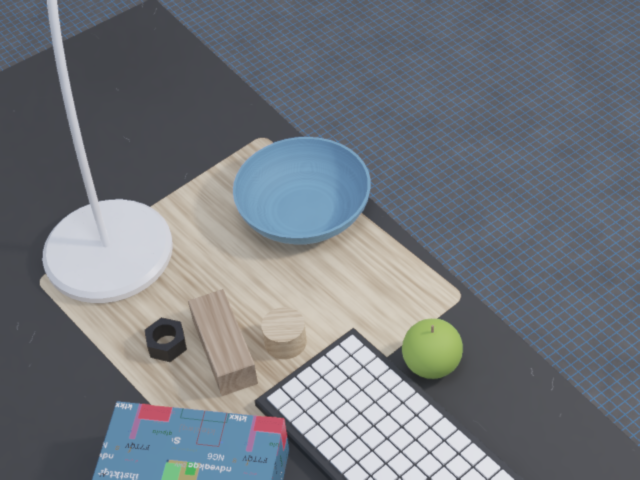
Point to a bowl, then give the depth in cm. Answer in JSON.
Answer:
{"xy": [301, 190], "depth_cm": 136.1}

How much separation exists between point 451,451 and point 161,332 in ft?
1.077

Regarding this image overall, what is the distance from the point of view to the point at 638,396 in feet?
6.329

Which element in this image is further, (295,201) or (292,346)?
(295,201)

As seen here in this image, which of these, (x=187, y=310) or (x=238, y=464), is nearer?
(x=238, y=464)

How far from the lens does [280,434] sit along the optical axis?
3.586 ft

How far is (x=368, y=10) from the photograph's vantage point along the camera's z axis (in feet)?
8.564

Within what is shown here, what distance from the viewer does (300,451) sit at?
3.747 feet

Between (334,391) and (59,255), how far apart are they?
1.158ft

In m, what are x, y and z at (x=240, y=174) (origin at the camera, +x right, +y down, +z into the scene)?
(-0.089, -0.073, 1.333)

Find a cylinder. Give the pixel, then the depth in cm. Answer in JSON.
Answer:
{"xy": [284, 333], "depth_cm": 119.9}

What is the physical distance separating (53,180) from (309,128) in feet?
3.386

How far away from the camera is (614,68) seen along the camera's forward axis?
8.001 ft

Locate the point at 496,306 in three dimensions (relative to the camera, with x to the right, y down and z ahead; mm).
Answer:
(305, 115, 2065)

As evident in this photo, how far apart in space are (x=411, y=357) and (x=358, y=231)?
0.208m

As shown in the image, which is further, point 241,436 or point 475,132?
point 475,132

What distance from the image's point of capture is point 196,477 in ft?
3.507

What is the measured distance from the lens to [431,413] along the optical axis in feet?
3.750

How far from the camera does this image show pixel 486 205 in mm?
2218
